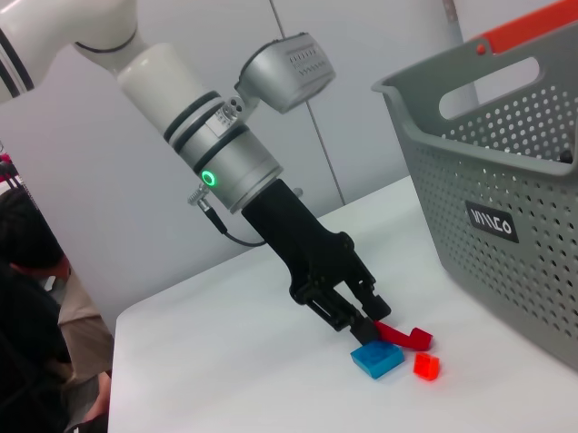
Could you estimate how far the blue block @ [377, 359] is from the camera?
446 mm
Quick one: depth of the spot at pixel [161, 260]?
802 mm
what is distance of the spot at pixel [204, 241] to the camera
814 mm
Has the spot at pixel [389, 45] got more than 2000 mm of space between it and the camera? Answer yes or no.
No
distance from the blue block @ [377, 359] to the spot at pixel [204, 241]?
424 mm
